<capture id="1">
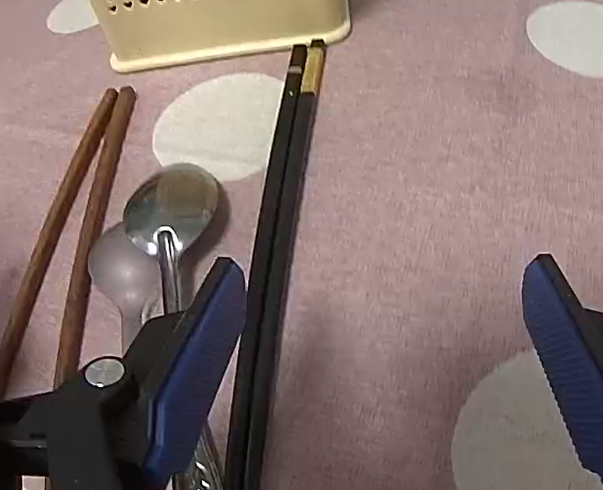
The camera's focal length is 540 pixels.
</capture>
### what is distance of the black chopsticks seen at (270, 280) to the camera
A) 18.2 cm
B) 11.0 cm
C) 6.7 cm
A) 18.2 cm

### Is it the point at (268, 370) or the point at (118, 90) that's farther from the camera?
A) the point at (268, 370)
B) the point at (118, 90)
B) the point at (118, 90)

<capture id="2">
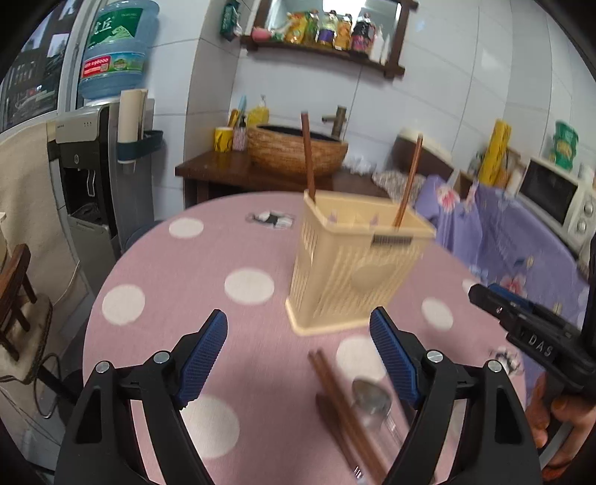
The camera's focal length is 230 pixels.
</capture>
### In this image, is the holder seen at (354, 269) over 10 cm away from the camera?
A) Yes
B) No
A) Yes

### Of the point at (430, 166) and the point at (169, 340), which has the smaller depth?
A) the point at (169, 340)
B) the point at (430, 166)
A) the point at (169, 340)

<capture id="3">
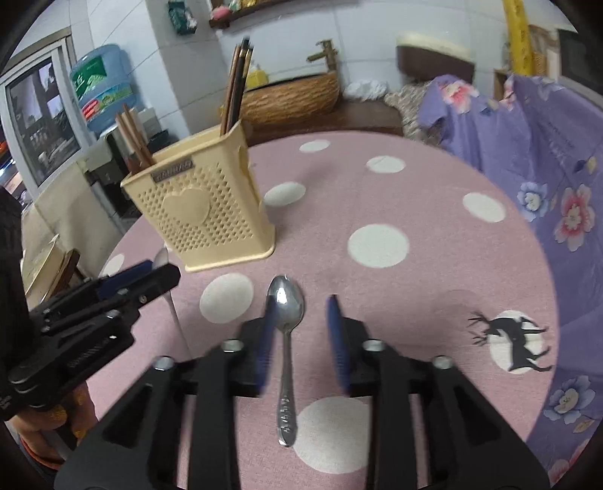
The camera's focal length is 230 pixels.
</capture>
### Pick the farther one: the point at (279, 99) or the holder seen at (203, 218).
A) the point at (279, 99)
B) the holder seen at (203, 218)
A) the point at (279, 99)

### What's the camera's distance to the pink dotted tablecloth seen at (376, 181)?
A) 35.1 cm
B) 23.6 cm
A) 35.1 cm

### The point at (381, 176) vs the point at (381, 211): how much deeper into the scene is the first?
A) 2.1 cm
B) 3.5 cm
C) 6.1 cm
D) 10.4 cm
C) 6.1 cm

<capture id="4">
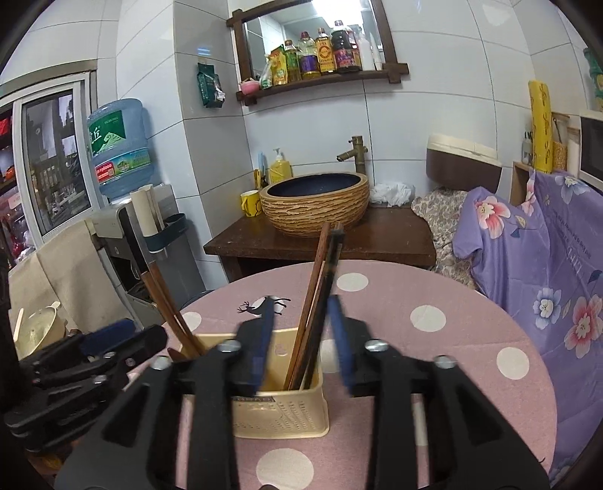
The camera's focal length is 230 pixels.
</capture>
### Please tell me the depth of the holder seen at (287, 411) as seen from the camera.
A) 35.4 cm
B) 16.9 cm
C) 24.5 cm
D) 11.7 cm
B) 16.9 cm

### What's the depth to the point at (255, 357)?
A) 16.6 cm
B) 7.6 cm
B) 7.6 cm

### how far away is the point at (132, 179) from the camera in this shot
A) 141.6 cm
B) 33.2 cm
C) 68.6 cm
C) 68.6 cm

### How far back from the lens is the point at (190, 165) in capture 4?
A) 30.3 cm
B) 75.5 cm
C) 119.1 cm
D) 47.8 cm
B) 75.5 cm

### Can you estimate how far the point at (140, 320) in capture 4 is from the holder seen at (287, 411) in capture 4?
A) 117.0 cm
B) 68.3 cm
A) 117.0 cm

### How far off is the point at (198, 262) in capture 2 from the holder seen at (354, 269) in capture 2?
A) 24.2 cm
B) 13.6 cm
A) 24.2 cm

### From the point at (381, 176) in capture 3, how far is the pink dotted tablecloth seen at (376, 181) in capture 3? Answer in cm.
1.6 cm

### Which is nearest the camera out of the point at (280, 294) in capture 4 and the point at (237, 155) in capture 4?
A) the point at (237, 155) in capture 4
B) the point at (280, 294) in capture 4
B) the point at (280, 294) in capture 4

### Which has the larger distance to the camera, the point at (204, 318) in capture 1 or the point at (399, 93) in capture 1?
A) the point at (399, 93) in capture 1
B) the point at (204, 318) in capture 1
A) the point at (399, 93) in capture 1

